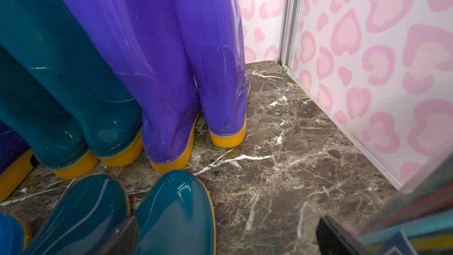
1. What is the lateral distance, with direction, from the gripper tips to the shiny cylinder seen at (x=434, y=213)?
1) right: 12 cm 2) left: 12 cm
1) right: 12 cm
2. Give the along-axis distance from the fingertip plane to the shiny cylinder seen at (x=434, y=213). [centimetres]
1 cm.
